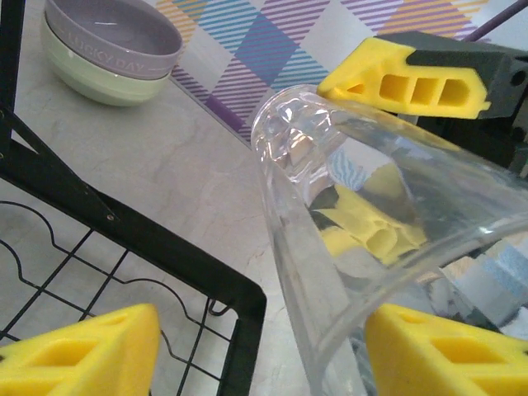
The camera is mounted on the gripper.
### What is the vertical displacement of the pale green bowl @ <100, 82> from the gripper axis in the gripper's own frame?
up 30 millimeters

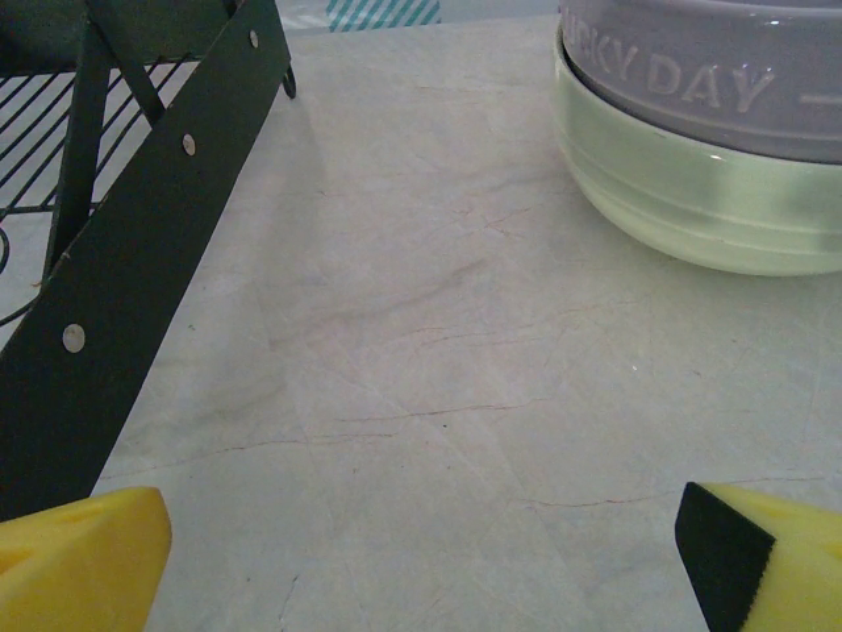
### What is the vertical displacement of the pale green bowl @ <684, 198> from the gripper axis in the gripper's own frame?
up 36 millimeters

